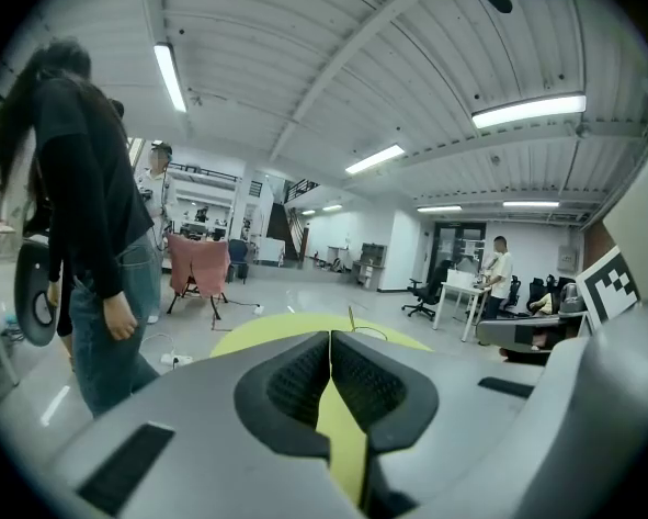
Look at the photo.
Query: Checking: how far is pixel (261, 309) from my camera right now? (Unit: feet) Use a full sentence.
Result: The depth of pixel (261, 309) is 7.1 feet.
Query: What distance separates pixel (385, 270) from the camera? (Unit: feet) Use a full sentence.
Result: The estimated depth of pixel (385, 270) from the camera is 14.3 feet.
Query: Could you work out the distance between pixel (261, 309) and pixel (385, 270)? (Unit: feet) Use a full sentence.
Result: A string stretched from pixel (261, 309) to pixel (385, 270) would measure 11.1 feet.
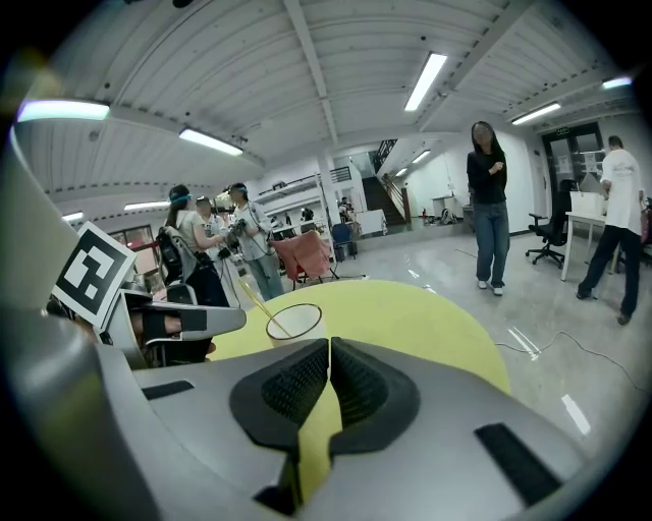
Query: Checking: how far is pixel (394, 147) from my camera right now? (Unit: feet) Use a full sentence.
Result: The depth of pixel (394, 147) is 12.3 feet.
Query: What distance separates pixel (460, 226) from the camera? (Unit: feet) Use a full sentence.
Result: The estimated depth of pixel (460, 226) from the camera is 10.7 feet.
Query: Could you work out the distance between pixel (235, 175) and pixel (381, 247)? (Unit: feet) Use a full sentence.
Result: A string stretched from pixel (235, 175) to pixel (381, 247) would measure 14.4 feet.
